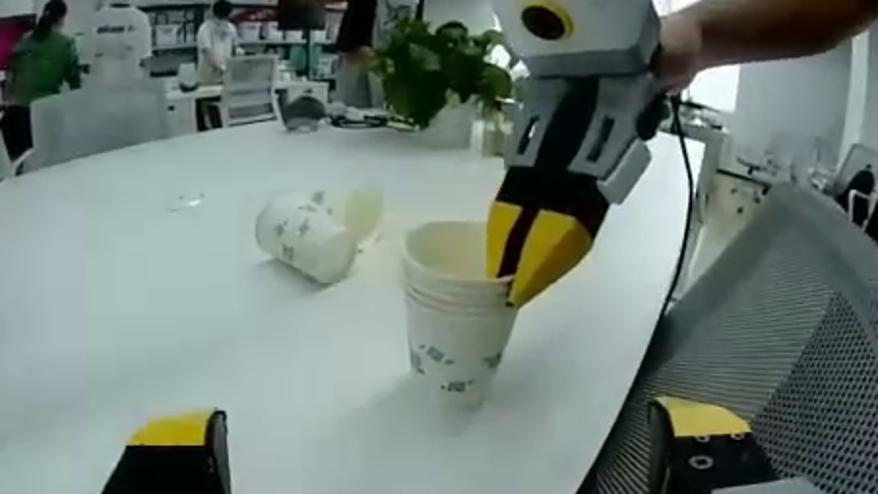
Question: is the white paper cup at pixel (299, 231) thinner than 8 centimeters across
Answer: Yes.

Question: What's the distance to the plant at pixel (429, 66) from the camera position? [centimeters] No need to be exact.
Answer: 80 centimeters from the camera.

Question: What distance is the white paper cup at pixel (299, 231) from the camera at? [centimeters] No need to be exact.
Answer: Maybe 35 centimeters.

